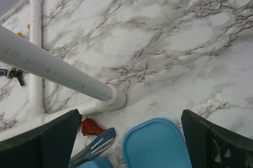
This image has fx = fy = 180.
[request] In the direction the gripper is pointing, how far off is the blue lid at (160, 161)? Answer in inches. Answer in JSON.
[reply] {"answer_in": 0.3}
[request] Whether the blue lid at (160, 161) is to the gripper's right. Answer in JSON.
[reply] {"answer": true}
